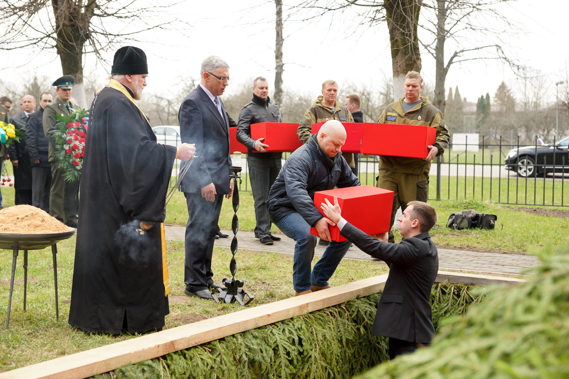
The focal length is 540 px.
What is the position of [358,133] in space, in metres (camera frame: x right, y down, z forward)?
(0.98, -0.74, 7.16)

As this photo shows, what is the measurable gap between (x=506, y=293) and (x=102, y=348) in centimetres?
237

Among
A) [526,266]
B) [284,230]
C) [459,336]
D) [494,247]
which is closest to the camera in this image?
[459,336]

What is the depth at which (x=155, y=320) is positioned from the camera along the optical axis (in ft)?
12.7

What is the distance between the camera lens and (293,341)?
3713 millimetres

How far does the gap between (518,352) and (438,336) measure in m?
0.20

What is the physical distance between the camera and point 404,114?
6.67 m

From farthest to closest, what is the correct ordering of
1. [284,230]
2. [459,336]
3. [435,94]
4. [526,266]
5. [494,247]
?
[435,94] > [494,247] > [526,266] > [284,230] > [459,336]

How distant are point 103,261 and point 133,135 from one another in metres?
0.89

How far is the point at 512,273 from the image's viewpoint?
6004 millimetres

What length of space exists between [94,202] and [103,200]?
63 millimetres

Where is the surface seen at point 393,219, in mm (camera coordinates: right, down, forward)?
(1303, 354, 6508)

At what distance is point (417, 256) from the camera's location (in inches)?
152

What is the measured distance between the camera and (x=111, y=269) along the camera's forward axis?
3.74 m

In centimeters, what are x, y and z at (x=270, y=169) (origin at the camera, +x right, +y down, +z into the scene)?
(-20, -29, 793)

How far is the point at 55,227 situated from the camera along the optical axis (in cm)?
384

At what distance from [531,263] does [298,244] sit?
3.48 metres

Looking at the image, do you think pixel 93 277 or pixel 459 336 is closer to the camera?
pixel 459 336

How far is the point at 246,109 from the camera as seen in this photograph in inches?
303

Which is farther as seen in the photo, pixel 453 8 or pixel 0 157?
pixel 0 157

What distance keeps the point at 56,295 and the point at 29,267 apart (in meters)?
2.26

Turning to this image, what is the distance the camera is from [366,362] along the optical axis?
438 centimetres

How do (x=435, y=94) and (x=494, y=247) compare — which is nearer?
(x=494, y=247)
